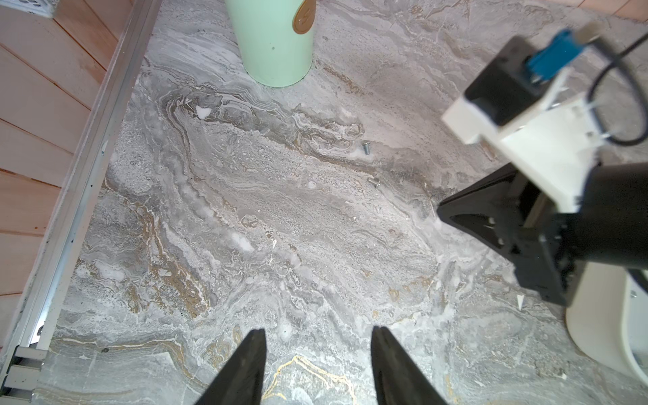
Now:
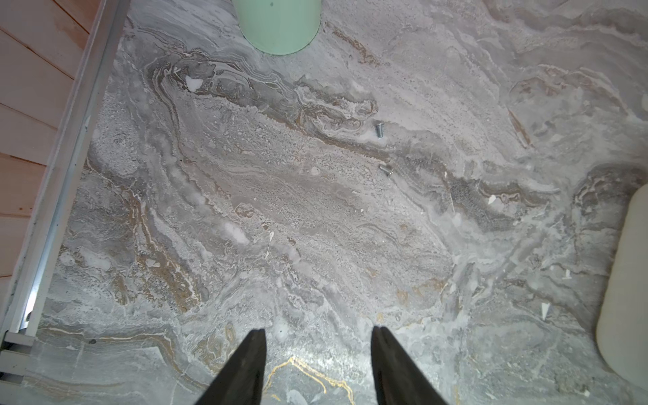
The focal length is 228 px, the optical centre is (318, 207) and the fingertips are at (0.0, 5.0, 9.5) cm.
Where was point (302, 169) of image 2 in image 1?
[300, 183]
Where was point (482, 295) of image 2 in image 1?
[465, 290]
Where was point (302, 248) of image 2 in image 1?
[302, 253]
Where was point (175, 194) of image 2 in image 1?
[186, 208]
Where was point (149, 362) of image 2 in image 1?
[160, 368]
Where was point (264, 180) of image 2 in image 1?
[267, 194]
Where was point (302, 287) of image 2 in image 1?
[304, 289]
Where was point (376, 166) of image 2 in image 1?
[365, 179]
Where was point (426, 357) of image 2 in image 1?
[419, 349]
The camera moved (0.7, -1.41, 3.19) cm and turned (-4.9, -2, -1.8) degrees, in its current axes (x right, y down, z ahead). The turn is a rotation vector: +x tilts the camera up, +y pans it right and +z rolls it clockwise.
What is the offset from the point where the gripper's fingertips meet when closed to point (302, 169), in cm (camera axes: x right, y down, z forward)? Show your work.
In image 1: (300, 183)
Lens distortion: small
With the camera's turn undone = (300, 183) rotated by (4.9, 2, 1.8) degrees = (309, 163)
Parallax in x = 309 − 302 = 7 px, too small to triangulate
Depth by eye ≈ 26.8 cm
Right of the camera ≈ -1.9 cm
Down from the camera ≈ -4.1 cm
From the fingertips = (right, down, depth) − fingertips = (-1.9, -4.1, 26.8) − (0.0, 5.0, 9.5) = (-1.9, -9.1, 17.3) cm
Would closing now pinch that exact spot? no
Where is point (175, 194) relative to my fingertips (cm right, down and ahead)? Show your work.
In image 1: (186, 208)
Lens distortion: small
With the camera's turn undone = (186, 208) rotated by (4.9, 2, 1.8) degrees = (196, 185)
Parallax in x = 196 − 175 = 21 px
Pixels from centre = 196 − 318 = -122 px
Depth = (focal length × move right − pixels from centre × move ahead) ÷ parallax = (228 × 0.7 − (-122) × 3.19) ÷ 21 = (159.6 − (-389.18)) ÷ 21 = 548.78 ÷ 21 = 26.1 cm
Right of the camera = (x − centre x) × depth ÷ focal length = (175 − 318) × 26.1 ÷ 228 = -16.4 cm
Down from the camera = (y − centre y) × depth ÷ focal length = (194 − 207) × 26.1 ÷ 228 = -1.5 cm
From the fingertips = (right, down, depth) − fingertips = (-16.4, -1.5, 26.1) − (0.0, 5.0, 9.5) = (-16.4, -6.5, 16.6) cm
Would closing now pinch that exact spot? no
